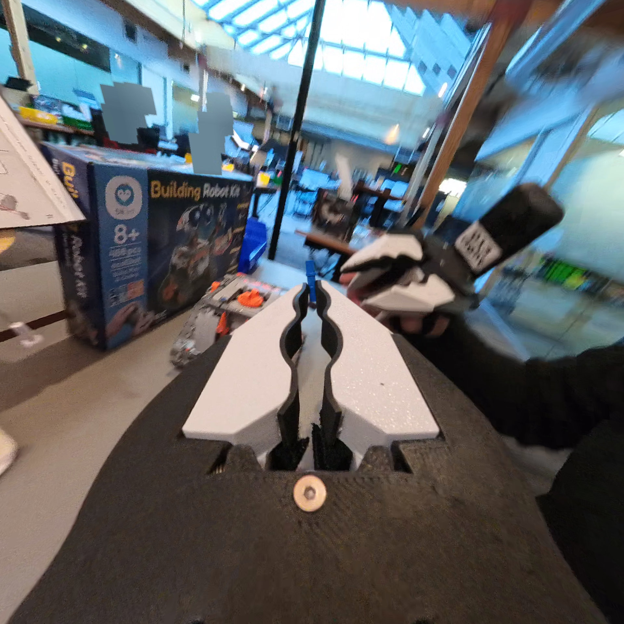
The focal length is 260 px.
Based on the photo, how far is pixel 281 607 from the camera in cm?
3.7

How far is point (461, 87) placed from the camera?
3987 mm

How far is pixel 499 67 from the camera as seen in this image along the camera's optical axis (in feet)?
12.40

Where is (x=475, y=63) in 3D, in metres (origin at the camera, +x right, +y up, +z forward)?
(2.146, 3.263, 3.434)

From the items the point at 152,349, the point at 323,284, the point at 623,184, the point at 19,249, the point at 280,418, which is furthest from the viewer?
the point at 623,184

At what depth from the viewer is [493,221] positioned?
0.763 feet

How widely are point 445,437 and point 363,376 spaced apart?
2.5 cm

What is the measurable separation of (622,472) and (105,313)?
53.6cm

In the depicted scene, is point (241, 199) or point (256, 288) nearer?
point (256, 288)

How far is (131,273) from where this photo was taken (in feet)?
1.06

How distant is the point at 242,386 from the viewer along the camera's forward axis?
0.247 feet

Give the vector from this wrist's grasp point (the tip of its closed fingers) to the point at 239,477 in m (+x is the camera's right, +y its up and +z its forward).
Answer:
(-0.014, -0.048, -0.100)

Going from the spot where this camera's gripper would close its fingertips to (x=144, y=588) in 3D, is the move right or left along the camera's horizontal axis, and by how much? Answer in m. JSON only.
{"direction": "left", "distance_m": 0.025}

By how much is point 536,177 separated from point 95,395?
16.421 ft

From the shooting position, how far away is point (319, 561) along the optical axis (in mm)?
41

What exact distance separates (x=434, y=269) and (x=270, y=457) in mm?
245

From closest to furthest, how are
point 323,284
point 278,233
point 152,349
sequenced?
point 323,284 → point 152,349 → point 278,233

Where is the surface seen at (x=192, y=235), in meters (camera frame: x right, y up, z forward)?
(-0.183, 0.117, 0.401)

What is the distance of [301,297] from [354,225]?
178.6 centimetres

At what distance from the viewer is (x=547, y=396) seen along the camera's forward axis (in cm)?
35.0

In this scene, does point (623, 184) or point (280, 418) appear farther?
point (623, 184)

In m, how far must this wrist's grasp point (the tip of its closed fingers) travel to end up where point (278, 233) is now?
1.59

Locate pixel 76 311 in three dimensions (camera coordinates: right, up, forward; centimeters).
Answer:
(-28.3, 0.1, 31.4)

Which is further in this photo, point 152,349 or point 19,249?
point 19,249

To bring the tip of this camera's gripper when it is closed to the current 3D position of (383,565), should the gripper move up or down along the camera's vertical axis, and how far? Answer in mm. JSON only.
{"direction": "down", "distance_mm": 55}

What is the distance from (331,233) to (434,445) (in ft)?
6.38

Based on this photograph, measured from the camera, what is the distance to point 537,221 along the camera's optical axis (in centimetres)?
20.4
